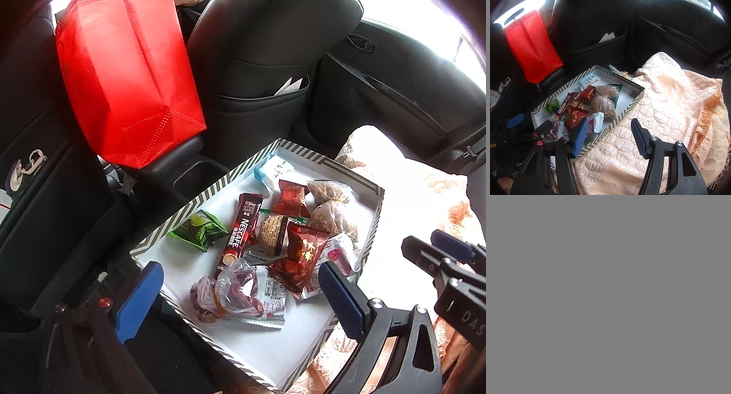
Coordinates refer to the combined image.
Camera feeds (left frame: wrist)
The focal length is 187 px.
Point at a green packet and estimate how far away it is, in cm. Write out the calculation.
Position in the image: (200, 230)
Endpoints: (186, 218), (209, 247)
Size in the image = sqrt((209 - 186)^2 + (247 - 218)^2) = 37 px
Physical size ≈ 4.7 cm
Distance from the camera = focal length * physical size / size in the image = 187 * 4.7 / 37 = 23.8 cm
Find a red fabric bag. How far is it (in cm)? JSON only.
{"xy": [127, 79], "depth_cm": 15.2}
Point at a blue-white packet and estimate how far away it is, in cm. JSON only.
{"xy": [274, 172], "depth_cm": 29.5}
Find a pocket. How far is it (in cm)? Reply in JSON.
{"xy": [258, 112], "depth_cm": 33.3}
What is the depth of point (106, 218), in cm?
39.0
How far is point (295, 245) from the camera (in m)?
0.185
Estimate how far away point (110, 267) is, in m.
0.510
